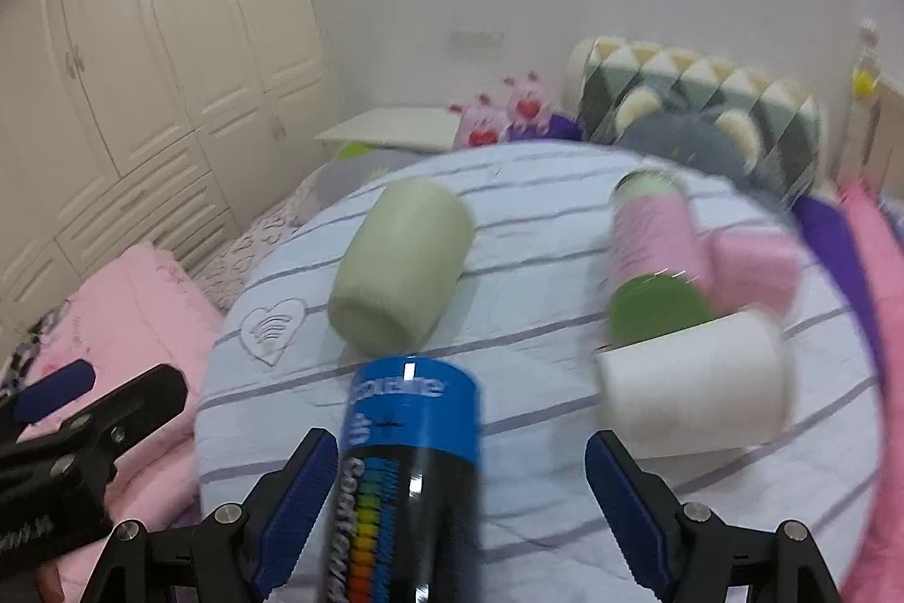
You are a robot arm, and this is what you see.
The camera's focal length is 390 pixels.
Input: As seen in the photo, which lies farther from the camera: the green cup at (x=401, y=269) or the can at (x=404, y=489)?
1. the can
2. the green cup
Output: 2.
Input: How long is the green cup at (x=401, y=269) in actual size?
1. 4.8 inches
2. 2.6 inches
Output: 1.
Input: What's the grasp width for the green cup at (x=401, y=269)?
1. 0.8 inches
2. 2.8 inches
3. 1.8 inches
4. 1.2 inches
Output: 2.
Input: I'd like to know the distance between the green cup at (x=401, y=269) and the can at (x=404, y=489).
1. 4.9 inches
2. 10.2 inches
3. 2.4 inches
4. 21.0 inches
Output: 1.
